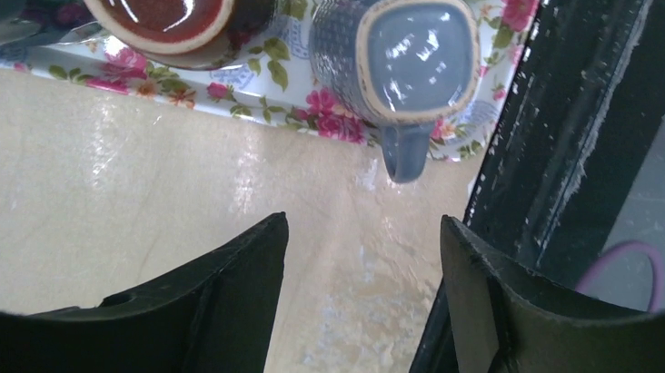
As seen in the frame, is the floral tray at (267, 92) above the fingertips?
Yes.
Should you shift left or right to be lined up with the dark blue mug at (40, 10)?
Left.
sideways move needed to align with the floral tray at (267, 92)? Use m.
0.054 metres to the left.
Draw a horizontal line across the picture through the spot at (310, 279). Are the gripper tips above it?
Yes.
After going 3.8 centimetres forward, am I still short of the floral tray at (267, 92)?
Yes.
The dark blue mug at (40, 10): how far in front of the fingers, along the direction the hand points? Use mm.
53 millimetres.
